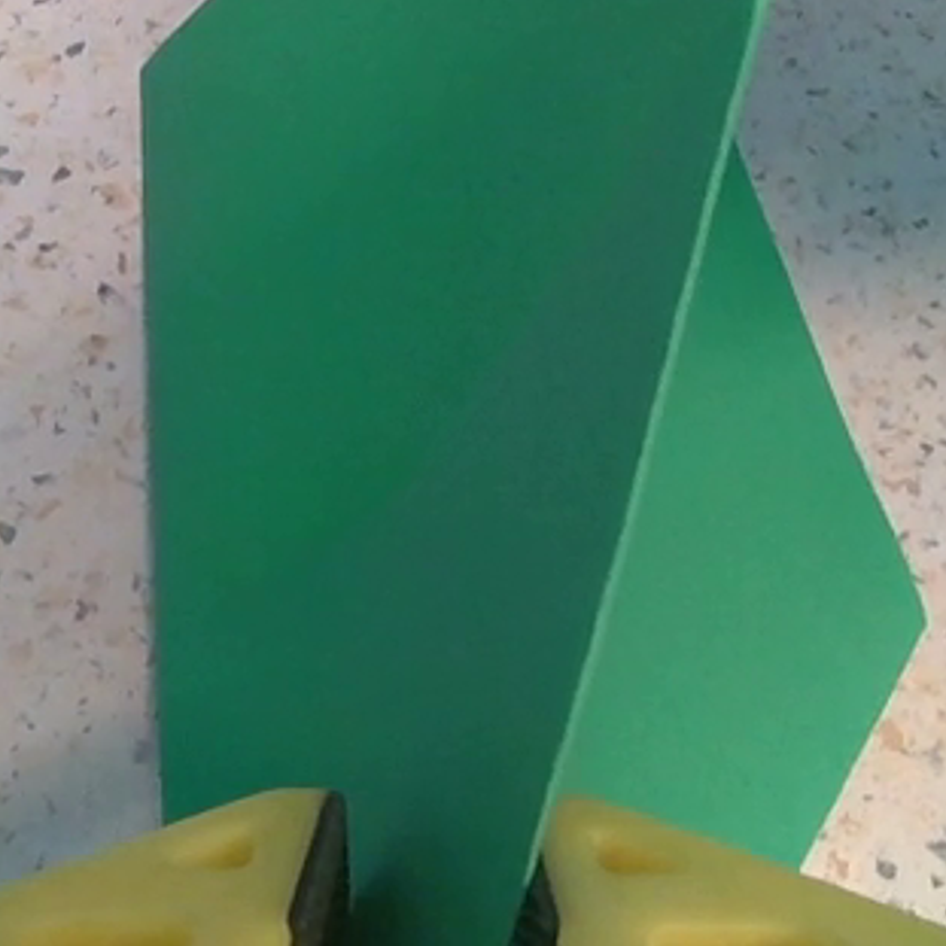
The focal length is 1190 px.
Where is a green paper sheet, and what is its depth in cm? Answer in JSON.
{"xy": [521, 524], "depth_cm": 9.1}
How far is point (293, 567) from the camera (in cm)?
11.9
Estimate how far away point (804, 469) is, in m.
0.157
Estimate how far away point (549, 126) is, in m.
0.102
